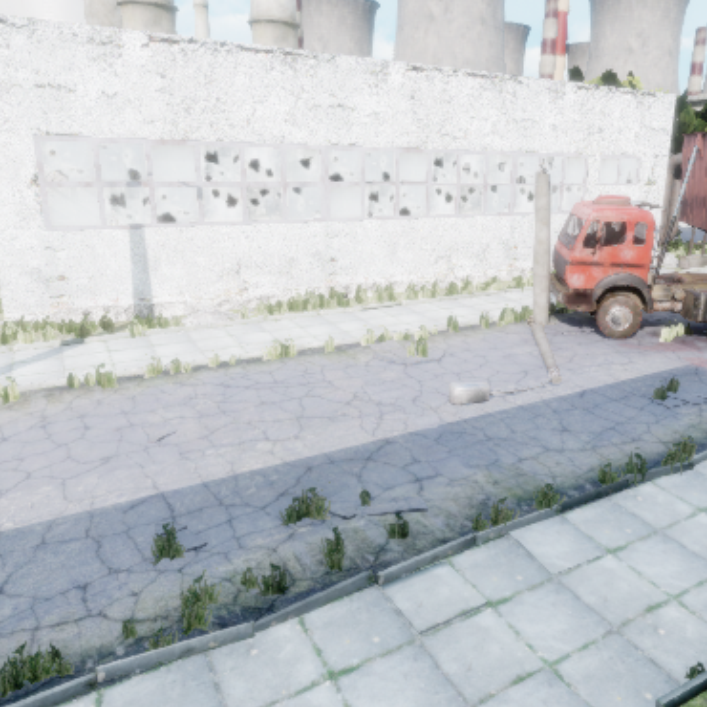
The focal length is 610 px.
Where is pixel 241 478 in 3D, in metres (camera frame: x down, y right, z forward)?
(1.96, -1.71, 10.25)

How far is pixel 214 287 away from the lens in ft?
65.2

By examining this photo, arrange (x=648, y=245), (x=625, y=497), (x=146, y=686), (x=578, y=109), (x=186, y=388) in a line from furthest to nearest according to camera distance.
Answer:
(x=578, y=109) → (x=648, y=245) → (x=186, y=388) → (x=625, y=497) → (x=146, y=686)

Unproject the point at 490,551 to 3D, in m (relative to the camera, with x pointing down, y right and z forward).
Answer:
(2.63, 1.86, 8.18)

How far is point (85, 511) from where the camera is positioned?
956 cm

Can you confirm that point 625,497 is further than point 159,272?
No

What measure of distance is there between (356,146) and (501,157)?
1359 inches

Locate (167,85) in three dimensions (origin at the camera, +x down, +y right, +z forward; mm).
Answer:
(-7575, -5120, 17611)

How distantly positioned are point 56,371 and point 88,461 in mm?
4964

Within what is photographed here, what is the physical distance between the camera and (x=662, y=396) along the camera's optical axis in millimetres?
12608

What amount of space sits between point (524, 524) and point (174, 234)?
14.2 metres

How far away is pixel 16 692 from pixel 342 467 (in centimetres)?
510

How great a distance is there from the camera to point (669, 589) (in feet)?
23.9

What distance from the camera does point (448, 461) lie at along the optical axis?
10517 millimetres

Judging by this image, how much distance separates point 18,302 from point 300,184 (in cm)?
859

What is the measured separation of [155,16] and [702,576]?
36.5 m

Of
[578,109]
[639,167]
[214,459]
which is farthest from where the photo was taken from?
[639,167]

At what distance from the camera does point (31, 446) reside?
11.6 m

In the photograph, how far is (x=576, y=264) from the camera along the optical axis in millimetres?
16286

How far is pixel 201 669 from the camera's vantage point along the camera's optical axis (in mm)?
6690

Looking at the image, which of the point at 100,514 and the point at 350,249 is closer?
the point at 100,514

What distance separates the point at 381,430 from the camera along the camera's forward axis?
11.7m

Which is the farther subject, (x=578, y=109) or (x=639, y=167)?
(x=639, y=167)
